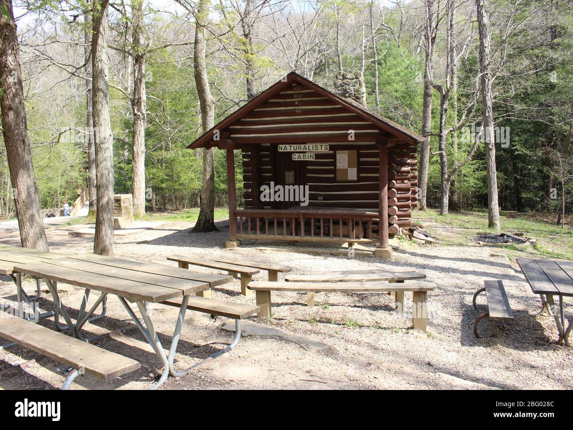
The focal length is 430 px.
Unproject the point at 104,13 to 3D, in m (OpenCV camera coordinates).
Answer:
(-3.54, -3.91, 8.33)

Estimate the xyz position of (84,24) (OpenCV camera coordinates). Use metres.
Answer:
(-3.94, -3.70, 8.36)

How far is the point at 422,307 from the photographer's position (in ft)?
17.6

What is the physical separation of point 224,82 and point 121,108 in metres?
7.01

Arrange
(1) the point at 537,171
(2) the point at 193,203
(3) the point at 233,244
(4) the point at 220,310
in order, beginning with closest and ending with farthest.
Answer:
(4) the point at 220,310 < (3) the point at 233,244 < (1) the point at 537,171 < (2) the point at 193,203

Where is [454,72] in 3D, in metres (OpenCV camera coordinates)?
(8.38, -7.14, 21.52)

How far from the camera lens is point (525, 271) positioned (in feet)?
17.9

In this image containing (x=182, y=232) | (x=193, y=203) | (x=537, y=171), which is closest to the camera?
(x=182, y=232)

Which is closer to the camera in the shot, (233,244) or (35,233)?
(35,233)

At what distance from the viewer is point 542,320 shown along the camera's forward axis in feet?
18.6

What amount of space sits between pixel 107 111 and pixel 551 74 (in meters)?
20.8

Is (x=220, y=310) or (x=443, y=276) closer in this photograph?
(x=220, y=310)

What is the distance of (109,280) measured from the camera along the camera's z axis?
3828 millimetres

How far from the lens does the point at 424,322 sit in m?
5.34

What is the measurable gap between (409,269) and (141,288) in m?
5.75

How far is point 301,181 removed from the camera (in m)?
13.0

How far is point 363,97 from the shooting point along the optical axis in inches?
585

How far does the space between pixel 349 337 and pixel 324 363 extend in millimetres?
1037

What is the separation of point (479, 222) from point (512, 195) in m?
11.0

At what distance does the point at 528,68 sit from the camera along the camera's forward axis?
74.4 feet

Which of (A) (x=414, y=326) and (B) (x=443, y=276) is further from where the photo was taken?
(B) (x=443, y=276)

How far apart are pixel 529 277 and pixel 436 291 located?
6.60ft

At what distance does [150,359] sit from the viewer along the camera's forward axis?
4.13 meters
